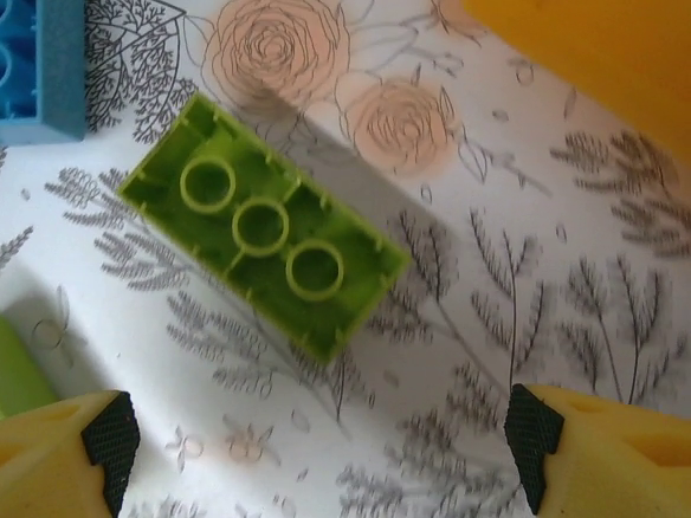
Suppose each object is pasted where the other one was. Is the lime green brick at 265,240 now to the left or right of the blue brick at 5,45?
Left
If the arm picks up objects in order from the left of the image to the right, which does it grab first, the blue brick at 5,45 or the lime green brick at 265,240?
The blue brick
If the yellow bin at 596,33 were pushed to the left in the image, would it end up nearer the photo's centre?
Yes
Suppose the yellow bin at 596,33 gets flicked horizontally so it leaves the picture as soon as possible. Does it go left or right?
Right
